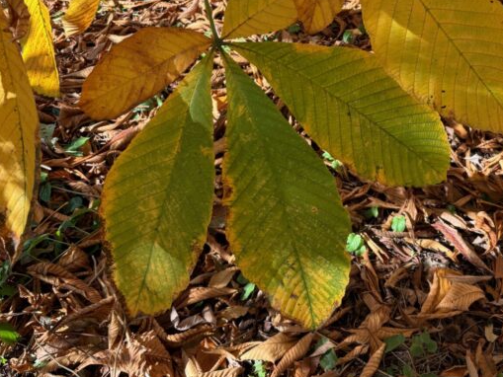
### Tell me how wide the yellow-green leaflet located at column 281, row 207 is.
7.3 cm

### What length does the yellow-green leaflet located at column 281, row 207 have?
18.0 cm

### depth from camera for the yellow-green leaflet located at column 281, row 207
54.8 cm

